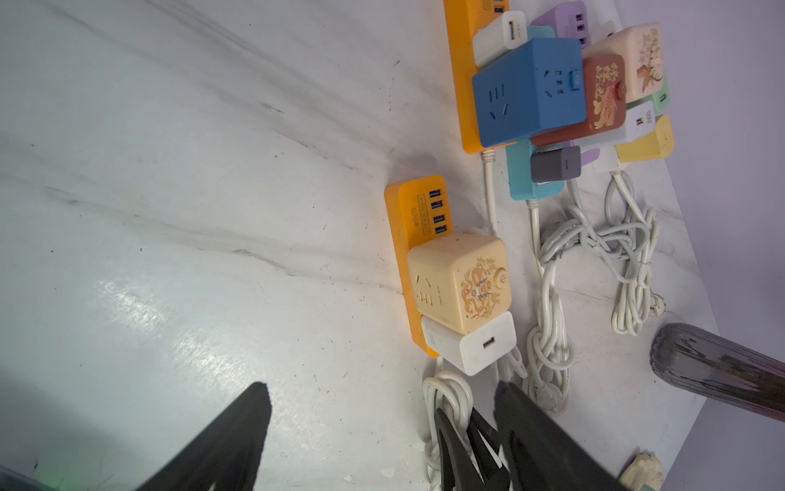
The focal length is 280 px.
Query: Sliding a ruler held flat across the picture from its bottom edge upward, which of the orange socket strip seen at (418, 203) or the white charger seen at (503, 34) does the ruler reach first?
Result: The orange socket strip
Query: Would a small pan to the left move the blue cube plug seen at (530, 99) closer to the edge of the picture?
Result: Yes
